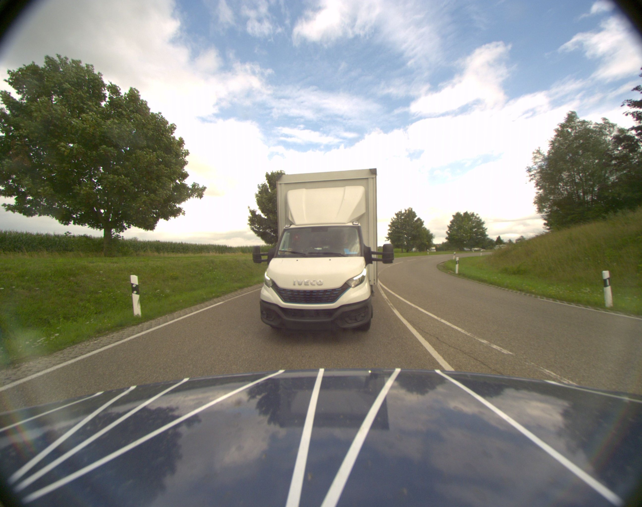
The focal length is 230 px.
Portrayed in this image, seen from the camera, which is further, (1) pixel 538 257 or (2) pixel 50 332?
(1) pixel 538 257

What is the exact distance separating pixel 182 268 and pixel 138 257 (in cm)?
731

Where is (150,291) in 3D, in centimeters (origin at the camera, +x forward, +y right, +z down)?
(808, -615, 127)

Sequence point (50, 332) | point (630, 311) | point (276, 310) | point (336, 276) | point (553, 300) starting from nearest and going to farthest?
1. point (276, 310)
2. point (336, 276)
3. point (50, 332)
4. point (630, 311)
5. point (553, 300)

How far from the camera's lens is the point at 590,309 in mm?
6759

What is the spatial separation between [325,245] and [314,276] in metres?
1.70

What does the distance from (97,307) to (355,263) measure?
23.9 ft

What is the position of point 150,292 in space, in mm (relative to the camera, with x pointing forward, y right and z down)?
(8030, -6125, 1291)

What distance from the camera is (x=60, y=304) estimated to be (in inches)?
229

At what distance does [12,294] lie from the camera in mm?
5301

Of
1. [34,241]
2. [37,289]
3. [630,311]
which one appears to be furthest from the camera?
[34,241]

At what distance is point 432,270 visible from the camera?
698 inches

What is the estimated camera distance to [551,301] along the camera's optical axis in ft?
25.2

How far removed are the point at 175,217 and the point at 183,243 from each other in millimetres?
16570

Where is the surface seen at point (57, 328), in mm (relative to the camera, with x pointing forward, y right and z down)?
(5144, -6044, 1645)

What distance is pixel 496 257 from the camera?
2058 centimetres

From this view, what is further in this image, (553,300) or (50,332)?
(553,300)

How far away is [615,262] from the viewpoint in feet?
33.3

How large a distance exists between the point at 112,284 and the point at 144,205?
22.5ft

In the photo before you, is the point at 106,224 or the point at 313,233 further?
the point at 106,224

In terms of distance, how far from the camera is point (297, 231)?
16.1 ft

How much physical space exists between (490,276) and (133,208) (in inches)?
831

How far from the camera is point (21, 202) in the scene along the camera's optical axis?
39.8 feet
